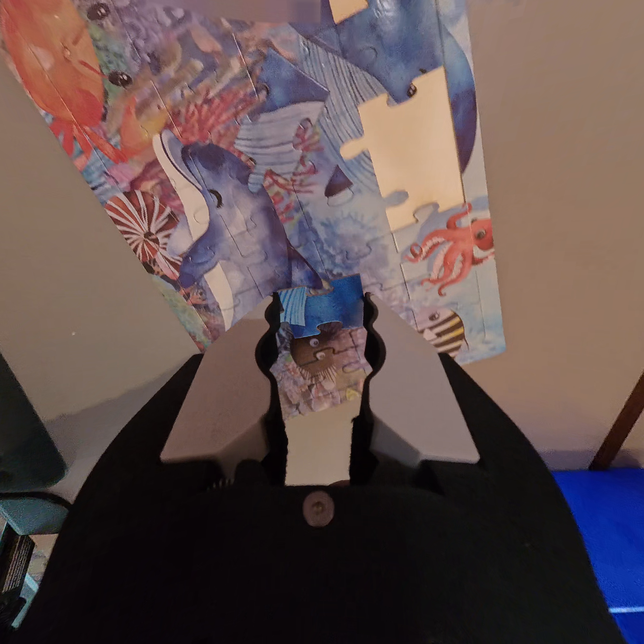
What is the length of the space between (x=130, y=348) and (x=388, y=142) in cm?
22.1

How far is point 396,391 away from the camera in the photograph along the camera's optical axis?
0.08 meters

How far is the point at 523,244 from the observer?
17.7 centimetres

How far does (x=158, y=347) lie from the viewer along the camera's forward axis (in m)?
0.20

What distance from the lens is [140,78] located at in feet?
0.45

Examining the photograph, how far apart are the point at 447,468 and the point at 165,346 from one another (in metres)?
0.20

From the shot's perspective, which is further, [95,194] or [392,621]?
[95,194]

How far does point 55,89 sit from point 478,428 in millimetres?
238

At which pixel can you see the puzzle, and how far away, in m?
(271,195), 0.161 m

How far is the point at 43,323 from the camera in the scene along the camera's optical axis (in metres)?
0.19

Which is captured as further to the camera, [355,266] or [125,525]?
[355,266]

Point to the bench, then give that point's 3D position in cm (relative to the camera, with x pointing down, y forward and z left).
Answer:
(69, 244), at (-4.9, 16.9, 15.7)

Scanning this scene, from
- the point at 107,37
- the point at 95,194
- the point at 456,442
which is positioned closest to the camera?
the point at 456,442

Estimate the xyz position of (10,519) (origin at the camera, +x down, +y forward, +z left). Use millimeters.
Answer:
(195, 267, 307)

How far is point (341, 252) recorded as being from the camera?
175 mm

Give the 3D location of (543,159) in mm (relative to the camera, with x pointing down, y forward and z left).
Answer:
(-94, 157, -128)

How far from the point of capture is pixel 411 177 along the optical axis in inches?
6.26

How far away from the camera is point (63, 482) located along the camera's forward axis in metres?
0.26

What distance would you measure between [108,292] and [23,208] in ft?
0.20
